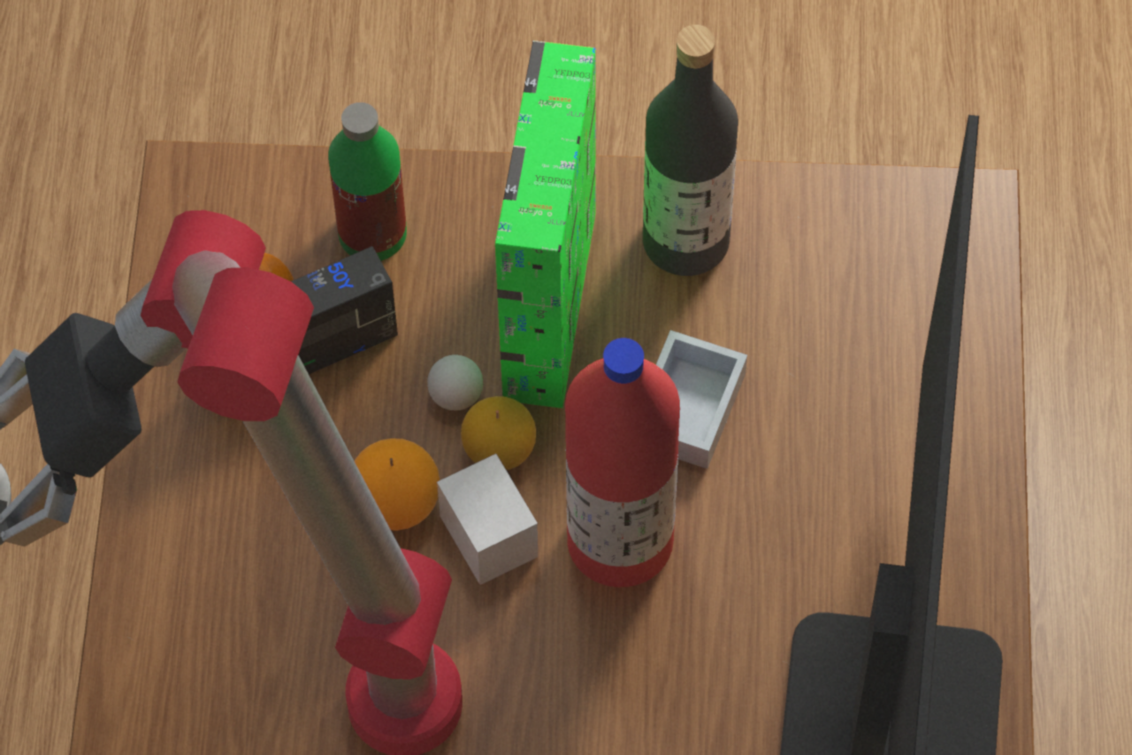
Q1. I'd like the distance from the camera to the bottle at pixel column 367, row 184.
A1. 2.73 m.

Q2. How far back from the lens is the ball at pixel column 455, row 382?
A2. 2.74 m.

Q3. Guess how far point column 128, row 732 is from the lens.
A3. 2.63 m.

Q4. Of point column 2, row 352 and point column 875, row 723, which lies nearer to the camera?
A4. Point column 875, row 723.

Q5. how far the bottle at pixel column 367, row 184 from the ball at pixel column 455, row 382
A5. 0.18 m.

